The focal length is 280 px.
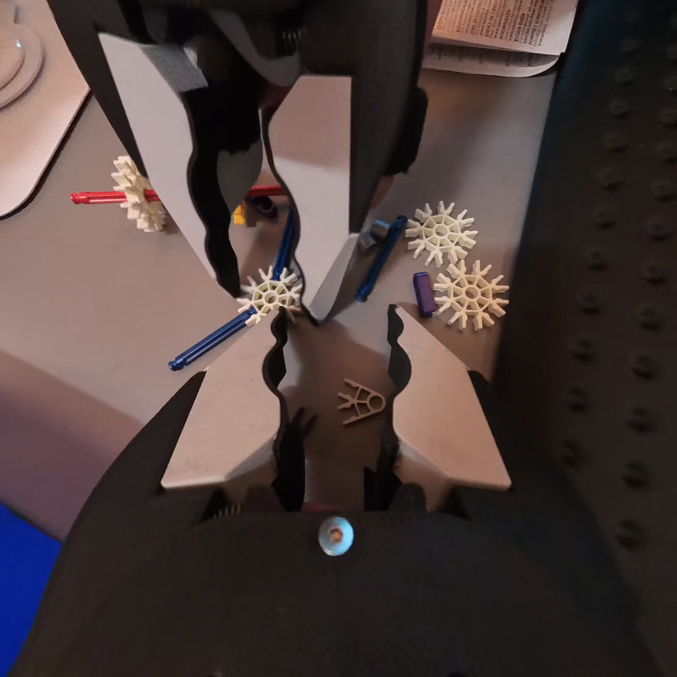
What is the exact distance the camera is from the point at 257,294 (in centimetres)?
15.8

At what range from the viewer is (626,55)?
15.2 centimetres

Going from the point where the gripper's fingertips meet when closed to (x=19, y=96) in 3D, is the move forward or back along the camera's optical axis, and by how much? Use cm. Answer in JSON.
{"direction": "forward", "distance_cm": 5.5}

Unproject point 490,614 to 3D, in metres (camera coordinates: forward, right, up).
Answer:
(0.041, 0.022, -0.040)

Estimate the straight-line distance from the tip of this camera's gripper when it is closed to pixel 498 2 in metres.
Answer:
0.207

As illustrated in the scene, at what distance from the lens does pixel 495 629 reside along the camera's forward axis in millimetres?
40

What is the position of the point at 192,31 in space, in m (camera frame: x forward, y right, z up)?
(0.080, -0.041, 0.087)

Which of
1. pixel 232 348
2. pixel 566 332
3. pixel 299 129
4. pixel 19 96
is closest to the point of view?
pixel 299 129

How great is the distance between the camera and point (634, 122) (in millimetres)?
143

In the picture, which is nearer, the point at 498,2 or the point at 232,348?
the point at 232,348

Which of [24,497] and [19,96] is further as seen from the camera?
[19,96]

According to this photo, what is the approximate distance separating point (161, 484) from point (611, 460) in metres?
0.154

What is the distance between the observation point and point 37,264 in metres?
0.178

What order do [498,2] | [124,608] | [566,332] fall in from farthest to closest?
[498,2], [566,332], [124,608]

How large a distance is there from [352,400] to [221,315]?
0.289ft

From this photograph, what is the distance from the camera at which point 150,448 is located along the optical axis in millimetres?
68

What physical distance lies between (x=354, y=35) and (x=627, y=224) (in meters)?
0.149

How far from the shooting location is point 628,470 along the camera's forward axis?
11.0cm

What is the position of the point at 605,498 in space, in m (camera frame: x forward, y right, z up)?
(0.109, 0.102, -0.061)

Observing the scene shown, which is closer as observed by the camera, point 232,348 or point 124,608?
point 124,608

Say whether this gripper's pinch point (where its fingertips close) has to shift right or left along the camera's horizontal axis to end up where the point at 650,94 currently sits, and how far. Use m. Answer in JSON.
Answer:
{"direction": "right", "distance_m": 0.160}

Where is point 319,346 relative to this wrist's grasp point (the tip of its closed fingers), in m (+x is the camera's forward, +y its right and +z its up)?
(0.001, -0.010, -0.020)

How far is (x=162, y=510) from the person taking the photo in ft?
0.185

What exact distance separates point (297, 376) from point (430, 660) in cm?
12.0

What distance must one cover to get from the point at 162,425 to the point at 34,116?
279 millimetres

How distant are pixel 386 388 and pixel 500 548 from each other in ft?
0.320

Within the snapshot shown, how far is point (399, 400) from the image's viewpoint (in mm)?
81
